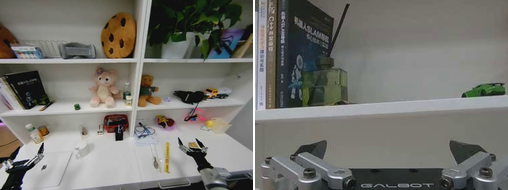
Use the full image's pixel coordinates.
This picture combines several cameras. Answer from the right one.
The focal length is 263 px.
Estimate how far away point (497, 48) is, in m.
0.640
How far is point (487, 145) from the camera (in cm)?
61.2
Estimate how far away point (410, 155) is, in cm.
63.4
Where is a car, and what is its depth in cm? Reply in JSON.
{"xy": [484, 89], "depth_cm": 42.5}
